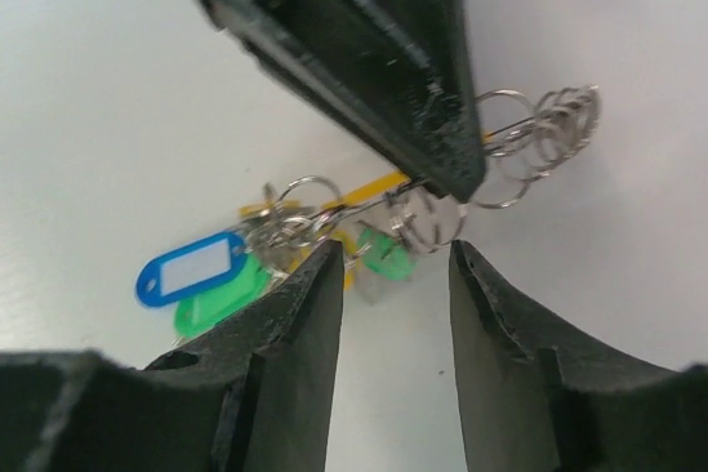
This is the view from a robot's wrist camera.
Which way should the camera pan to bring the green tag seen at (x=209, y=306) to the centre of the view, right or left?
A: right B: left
B
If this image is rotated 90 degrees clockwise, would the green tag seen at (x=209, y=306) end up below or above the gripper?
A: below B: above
B
